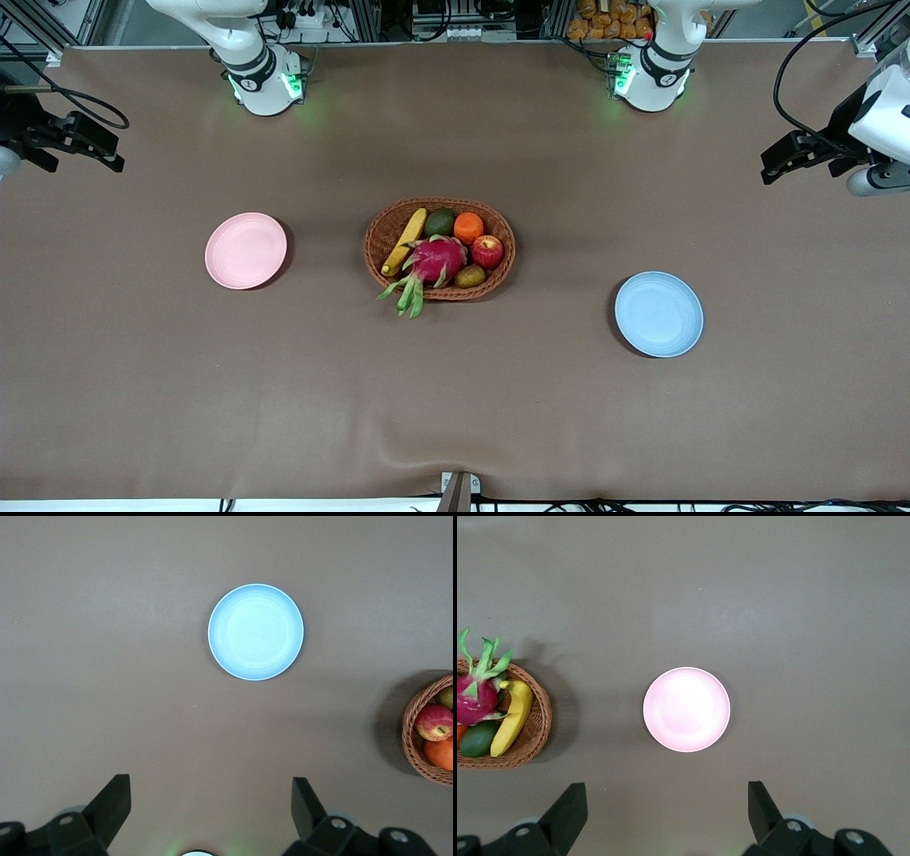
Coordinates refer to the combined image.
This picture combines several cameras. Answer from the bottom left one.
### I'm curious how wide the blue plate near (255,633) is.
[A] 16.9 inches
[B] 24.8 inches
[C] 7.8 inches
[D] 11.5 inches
[C] 7.8 inches

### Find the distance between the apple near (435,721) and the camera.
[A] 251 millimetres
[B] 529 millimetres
[B] 529 millimetres

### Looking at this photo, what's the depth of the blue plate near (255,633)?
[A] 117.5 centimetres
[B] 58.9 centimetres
[B] 58.9 centimetres

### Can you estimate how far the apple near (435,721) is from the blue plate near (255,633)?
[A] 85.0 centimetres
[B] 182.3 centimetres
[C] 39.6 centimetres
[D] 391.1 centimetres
[C] 39.6 centimetres

